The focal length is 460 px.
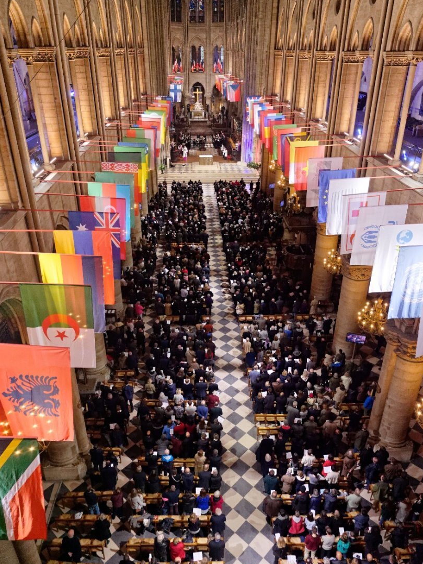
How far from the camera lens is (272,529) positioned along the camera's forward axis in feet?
36.0

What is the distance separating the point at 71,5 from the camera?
15398mm

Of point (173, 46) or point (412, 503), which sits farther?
point (173, 46)

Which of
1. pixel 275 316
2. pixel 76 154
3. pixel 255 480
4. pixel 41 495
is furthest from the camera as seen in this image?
pixel 275 316

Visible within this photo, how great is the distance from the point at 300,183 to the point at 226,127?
43637 millimetres

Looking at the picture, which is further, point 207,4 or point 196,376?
point 207,4

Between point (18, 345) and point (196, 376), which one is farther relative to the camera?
point (196, 376)

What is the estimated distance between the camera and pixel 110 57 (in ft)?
69.0

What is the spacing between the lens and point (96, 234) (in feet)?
33.9

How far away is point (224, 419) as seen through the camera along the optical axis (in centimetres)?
1405

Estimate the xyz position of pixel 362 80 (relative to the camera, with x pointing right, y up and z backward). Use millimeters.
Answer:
(11794, 15695, -35855)

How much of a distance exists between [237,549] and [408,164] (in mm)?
16313

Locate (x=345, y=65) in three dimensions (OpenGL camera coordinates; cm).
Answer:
(510, 823, -1742)

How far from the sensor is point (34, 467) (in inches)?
239

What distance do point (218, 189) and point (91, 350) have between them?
2617cm

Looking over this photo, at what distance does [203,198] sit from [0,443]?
29753mm

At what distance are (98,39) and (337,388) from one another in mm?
16848

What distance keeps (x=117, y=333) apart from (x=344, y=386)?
7.81 m

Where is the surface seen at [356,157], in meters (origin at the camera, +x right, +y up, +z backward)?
(5.21, 4.45, -16.52)

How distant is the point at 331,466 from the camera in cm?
1152

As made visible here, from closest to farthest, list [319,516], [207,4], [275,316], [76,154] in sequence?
[319,516], [76,154], [275,316], [207,4]

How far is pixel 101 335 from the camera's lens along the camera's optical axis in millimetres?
14606

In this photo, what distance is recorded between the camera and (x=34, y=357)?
22.1 feet
